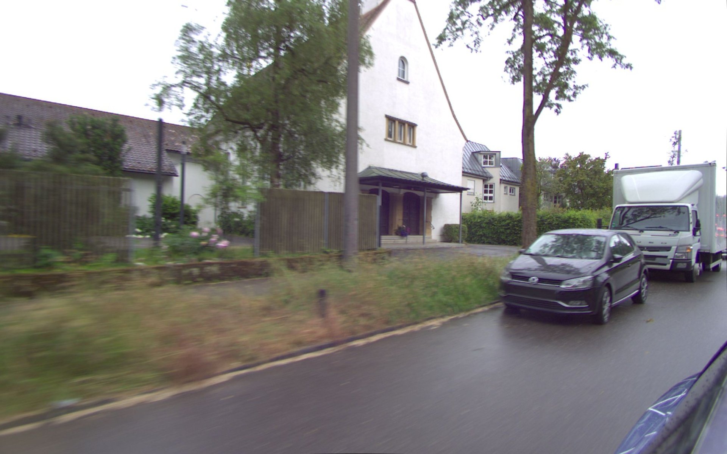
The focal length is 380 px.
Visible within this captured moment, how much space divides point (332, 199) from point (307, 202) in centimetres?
82

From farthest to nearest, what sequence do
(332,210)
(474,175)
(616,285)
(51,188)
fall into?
(474,175) → (332,210) → (51,188) → (616,285)

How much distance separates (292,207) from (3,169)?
18.6ft

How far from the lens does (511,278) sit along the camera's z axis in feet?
21.2

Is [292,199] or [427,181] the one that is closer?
[292,199]

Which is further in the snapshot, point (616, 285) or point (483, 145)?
point (483, 145)

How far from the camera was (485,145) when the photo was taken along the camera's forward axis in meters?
38.8

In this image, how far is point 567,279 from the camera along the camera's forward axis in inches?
232

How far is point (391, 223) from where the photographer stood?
20.3 meters

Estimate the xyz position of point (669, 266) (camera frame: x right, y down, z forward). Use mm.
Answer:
(8454, 1163, 10223)

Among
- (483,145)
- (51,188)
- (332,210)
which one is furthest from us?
(483,145)

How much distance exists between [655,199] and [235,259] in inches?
459

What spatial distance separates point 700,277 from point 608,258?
723 centimetres

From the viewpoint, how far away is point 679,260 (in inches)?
394

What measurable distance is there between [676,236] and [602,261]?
19.8 feet

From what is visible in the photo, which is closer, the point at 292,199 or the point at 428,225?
the point at 292,199

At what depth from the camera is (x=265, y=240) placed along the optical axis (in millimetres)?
9099

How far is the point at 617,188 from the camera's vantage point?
41.2ft

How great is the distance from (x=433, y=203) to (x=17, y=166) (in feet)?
61.4

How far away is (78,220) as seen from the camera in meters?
7.98

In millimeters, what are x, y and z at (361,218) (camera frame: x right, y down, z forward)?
(69, -113, 11069)

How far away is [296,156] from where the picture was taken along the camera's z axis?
36.9 ft

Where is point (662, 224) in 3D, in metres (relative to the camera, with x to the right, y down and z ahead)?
(8.40, 0.06, 10.40)
